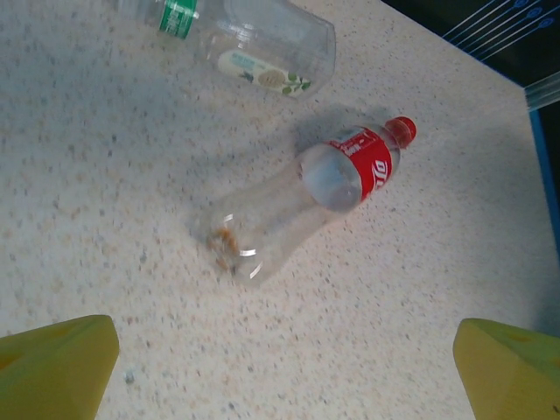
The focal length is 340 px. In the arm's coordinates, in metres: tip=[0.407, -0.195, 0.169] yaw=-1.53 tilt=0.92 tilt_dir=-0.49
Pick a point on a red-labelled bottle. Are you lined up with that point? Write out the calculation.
Red-labelled bottle: pixel (251, 229)
Where the gripper would land if it went straight down: (151, 319)
Error right in the picture: about 0.069 m
Error up in the picture: about 0.068 m
Picture right, in the arm's axes = (cos(yaw), sin(yaw)) = (cos(-1.53), sin(-1.53)) = (0.041, -0.999)
Picture up, in the arm's axes = (-sin(yaw), cos(yaw)) = (0.999, 0.041)
Move = error right * picture right + error up * picture up = 0.069 * (0.041, -0.999) + 0.068 * (0.999, 0.041) = (0.071, -0.066) m
Goal = tip + move = (0.407, -0.195) + (0.071, -0.066) = (0.478, -0.261) m
Distance to move = sqrt(0.071^2 + (-0.066)^2) = 0.097 m
Lined up (within 0.02 m)? 0.097 >= 0.02, so no
